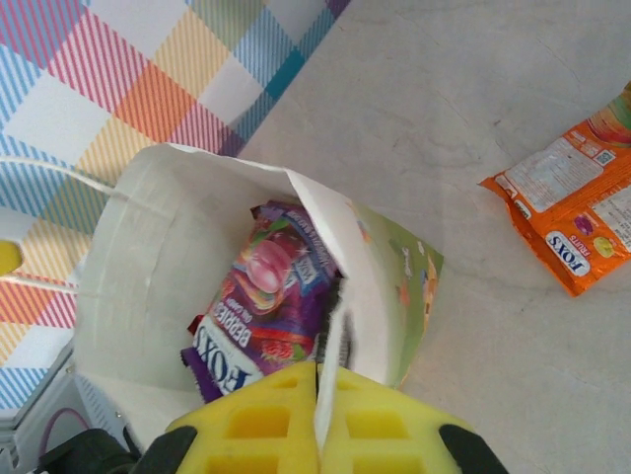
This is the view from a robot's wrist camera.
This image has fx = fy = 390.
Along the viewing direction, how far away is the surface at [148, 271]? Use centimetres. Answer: Roughly 30.8cm.
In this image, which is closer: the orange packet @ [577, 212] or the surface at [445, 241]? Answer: The orange packet @ [577, 212].
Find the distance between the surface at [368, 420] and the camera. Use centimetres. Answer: Roughly 7.1cm.
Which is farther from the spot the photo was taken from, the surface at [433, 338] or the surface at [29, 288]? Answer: The surface at [29, 288].
